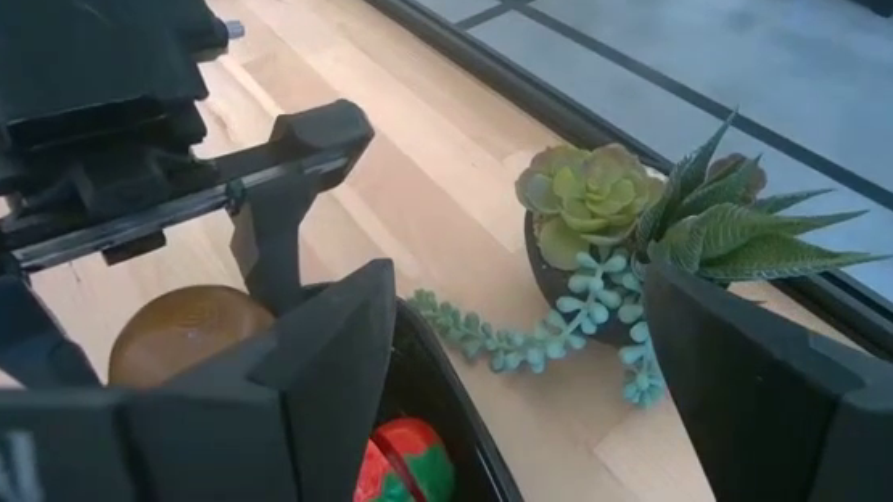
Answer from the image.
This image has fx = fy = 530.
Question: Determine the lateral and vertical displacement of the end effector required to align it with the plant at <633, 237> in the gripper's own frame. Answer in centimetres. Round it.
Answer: 6 cm to the right, then 4 cm down.

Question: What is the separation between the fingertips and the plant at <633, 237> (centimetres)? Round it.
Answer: Approximately 14 cm.

